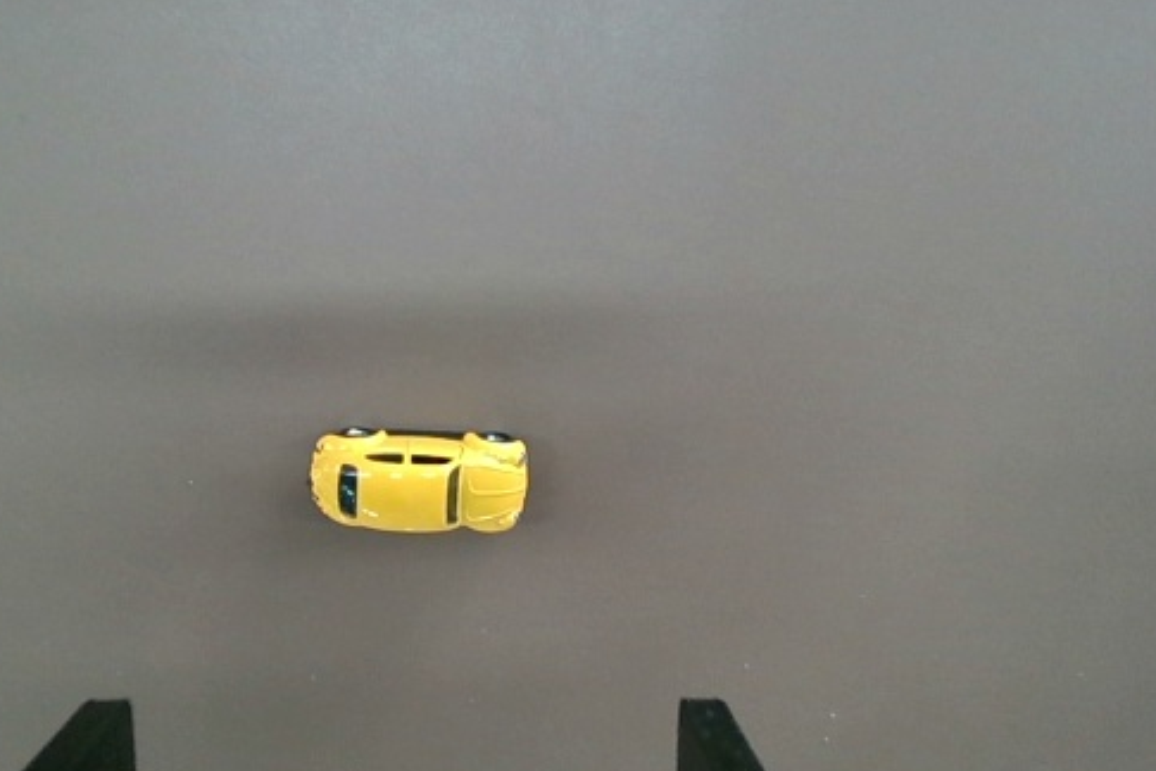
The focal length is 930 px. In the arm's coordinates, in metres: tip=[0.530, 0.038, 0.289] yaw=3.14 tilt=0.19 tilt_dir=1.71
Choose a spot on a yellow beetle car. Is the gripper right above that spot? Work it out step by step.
Yellow beetle car: at (377, 479)
Going straight down, the gripper lands at: (426, 333)
Offset right in the picture ~ -0.024 m
Offset up in the picture ~ -0.056 m
Picture right, in the arm's axes = (cos(yaw), sin(yaw)) = (cos(3.14), sin(3.14)) = (-1.000, 0.002)
Picture up, in the arm's axes = (-sin(yaw), cos(yaw)) = (-0.002, -1.000)
Move = offset right * picture right + offset up * picture up = -0.024 * (-1.000, 0.002) + (-0.056) * (-0.002, -1.000) = (0.024, 0.056) m
New position = tip + move = (0.530, 0.038) + (0.024, 0.056) = (0.554, 0.094) m
Length of the move = sqrt(0.024**2 + 0.056**2) = 0.061 m
Lined up (within 0.02 m)? 0.061 >= 0.02, so no
